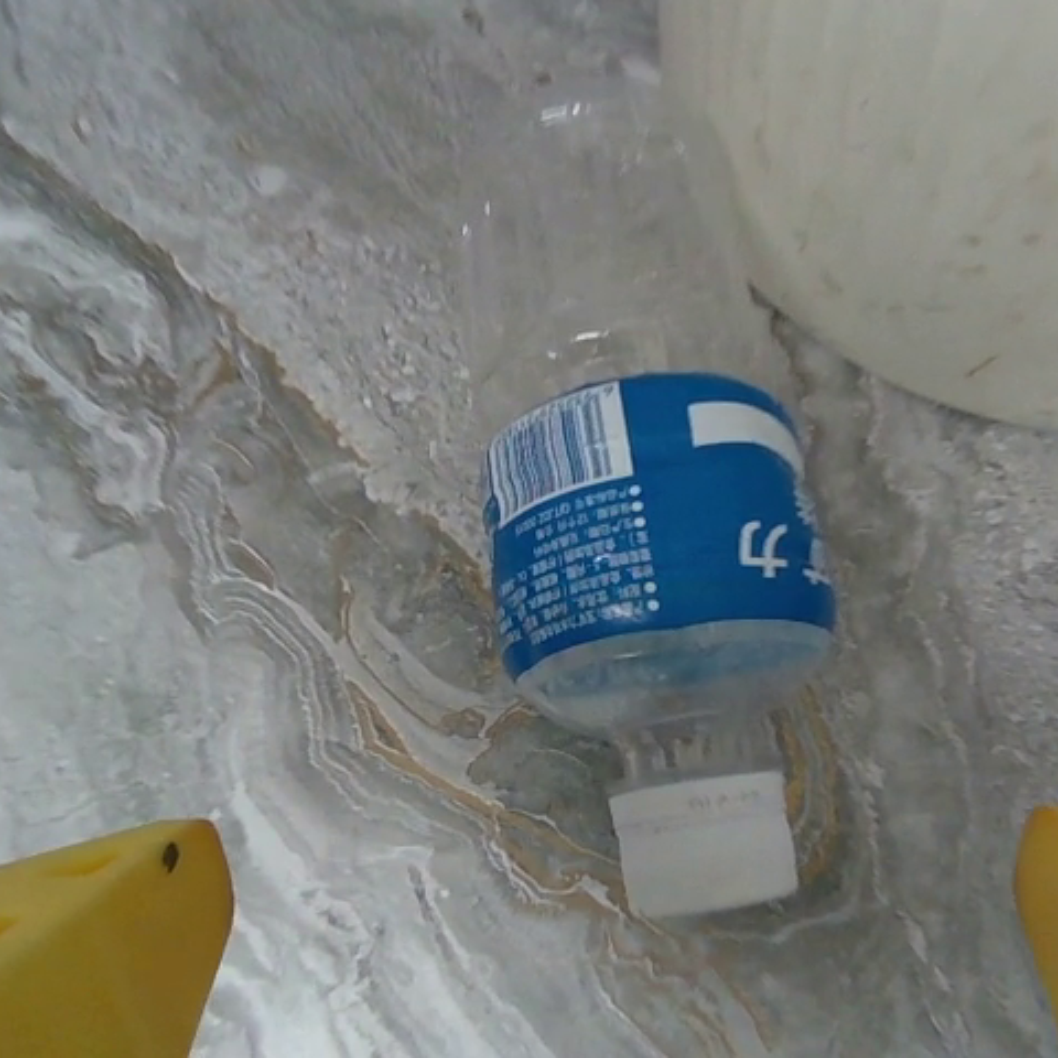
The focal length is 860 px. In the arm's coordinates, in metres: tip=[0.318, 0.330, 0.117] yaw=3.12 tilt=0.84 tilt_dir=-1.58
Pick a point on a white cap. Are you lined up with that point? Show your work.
White cap: pixel (704, 840)
Where the gripper would land if it went straight down: (630, 868)
Offset right in the picture ≈ 0.012 m
Offset up in the picture ≈ 0.004 m
Picture right, in the arm's axes = (cos(yaw), sin(yaw)) = (cos(3.12), sin(3.12)) = (-1.000, 0.022)
Picture up, in the arm's axes = (-sin(yaw), cos(yaw)) = (-0.022, -1.000)
Move = offset right · picture right + offset up · picture up = 0.012 · (-1.000, 0.022) + 0.004 · (-0.022, -1.000) = (-0.012, -0.004) m
New position = tip + move = (0.318, 0.330) + (-0.012, -0.004) = (0.306, 0.326) m
Length of the move = √((-0.012)² + (-0.004)²) = 0.013 m
Lined up (within 0.02 m)? 0.013 < 0.02, so yes
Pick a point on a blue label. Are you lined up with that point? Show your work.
Blue label: pixel (655, 554)
Where the gripper would land if it went straight down: (630, 868)
Offset right in the picture ≈ 0.005 m
Offset up in the picture ≈ 0.046 m
Picture right, in the arm's axes = (cos(yaw), sin(yaw)) = (cos(3.12), sin(3.12)) = (-1.000, 0.022)
Picture up, in the arm's axes = (-sin(yaw), cos(yaw)) = (-0.022, -1.000)
Move = offset right · picture right + offset up · picture up = 0.005 · (-1.000, 0.022) + 0.046 · (-0.022, -1.000) = (-0.006, -0.046) m
New position = tip + move = (0.318, 0.330) + (-0.006, -0.046) = (0.312, 0.284) m
Length of the move = √((-0.006)² + (-0.046)²) = 0.046 m
Lined up (within 0.02 m)? 0.046 ≥ 0.02, so no
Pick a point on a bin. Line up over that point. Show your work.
Bin: pixel (1008, 199)
Where the gripper would land if it went straight down: (630, 868)
Offset right in the picture ≈ 0.068 m
Offset up in the picture ≈ 0.104 m
Picture right, in the arm's axes = (cos(yaw), sin(yaw)) = (cos(3.12), sin(3.12)) = (-1.000, 0.022)
Picture up, in the arm's axes = (-sin(yaw), cos(yaw)) = (-0.022, -1.000)
Move = offset right · picture right + offset up · picture up = 0.068 · (-1.000, 0.022) + 0.104 · (-0.022, -1.000) = (-0.070, -0.103) m
New position = tip + move = (0.318, 0.330) + (-0.070, -0.103) = (0.248, 0.227) m
Length of the move = √((-0.070)² + (-0.103)²) = 0.125 m
Lined up to begin with (within 0.02 m)? 0.125 ≥ 0.02, so no
